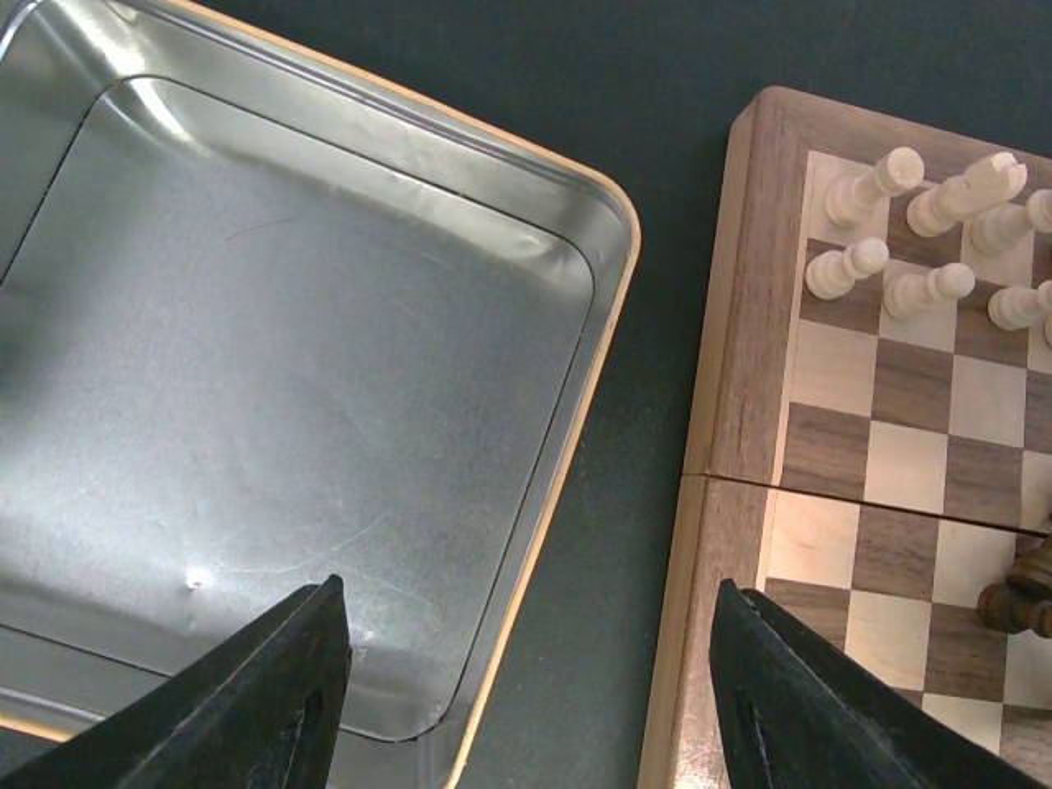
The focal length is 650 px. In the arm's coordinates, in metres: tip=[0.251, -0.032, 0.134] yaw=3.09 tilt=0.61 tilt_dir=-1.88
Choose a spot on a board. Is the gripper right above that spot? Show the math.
Board: pixel (867, 484)
Spot straight below the gripper: (468, 546)
Error right in the picture: about 0.133 m
Error up in the picture: about 0.022 m
Picture right, in the arm's axes = (cos(yaw), sin(yaw)) = (cos(3.09), sin(3.09)) = (-0.999, 0.052)
Picture up, in the arm's axes = (-sin(yaw), cos(yaw)) = (-0.052, -0.999)
Move = error right * picture right + error up * picture up = 0.133 * (-0.999, 0.052) + 0.022 * (-0.052, -0.999) = (-0.134, -0.015) m
Goal = tip + move = (0.251, -0.032) + (-0.134, -0.015) = (0.117, -0.047) m
Length of the move = sqrt((-0.134)^2 + (-0.015)^2) = 0.135 m
Lined up (within 0.02 m)? 0.135 >= 0.02, so no
